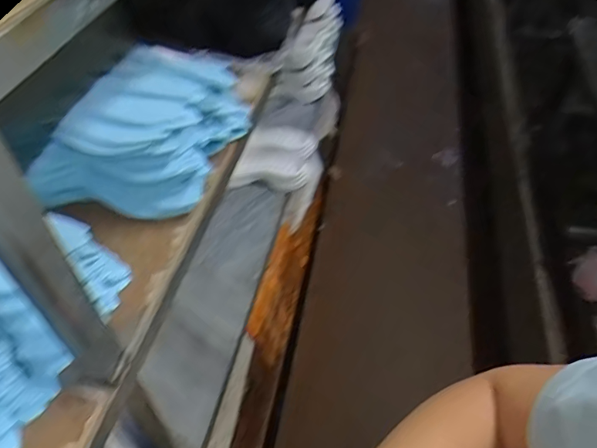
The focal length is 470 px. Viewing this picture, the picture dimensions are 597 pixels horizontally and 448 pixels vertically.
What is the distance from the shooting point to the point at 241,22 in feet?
3.028

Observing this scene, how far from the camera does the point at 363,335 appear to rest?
60.52 inches

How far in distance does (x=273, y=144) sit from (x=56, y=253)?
974mm

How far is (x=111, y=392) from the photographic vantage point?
432 mm

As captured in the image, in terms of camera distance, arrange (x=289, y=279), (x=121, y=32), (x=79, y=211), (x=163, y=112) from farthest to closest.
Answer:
1. (x=289, y=279)
2. (x=121, y=32)
3. (x=79, y=211)
4. (x=163, y=112)

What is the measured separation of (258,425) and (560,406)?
1361 millimetres

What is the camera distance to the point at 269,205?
1176 millimetres

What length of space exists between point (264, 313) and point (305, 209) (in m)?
0.437

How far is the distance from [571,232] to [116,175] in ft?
2.498

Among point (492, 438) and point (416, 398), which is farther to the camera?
point (416, 398)

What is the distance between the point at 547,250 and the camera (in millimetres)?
949

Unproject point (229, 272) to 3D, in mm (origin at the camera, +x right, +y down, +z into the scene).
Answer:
(-148, 104, 1017)

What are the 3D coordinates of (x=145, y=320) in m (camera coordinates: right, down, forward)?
(-0.160, 0.100, 0.495)

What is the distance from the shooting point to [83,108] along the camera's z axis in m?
0.513

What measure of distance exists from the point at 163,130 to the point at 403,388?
1322 mm

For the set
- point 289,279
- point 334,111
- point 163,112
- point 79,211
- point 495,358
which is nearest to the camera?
point 163,112

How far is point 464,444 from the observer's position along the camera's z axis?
291 millimetres

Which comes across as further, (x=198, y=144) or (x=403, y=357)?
(x=403, y=357)

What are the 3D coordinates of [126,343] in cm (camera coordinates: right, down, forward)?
(-17.3, 12.0, 47.8)

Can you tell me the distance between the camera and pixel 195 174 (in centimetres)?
57.2

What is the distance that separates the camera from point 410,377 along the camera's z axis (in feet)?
5.107

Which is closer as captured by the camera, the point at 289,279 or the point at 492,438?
the point at 492,438

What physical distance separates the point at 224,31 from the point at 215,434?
3.161 ft
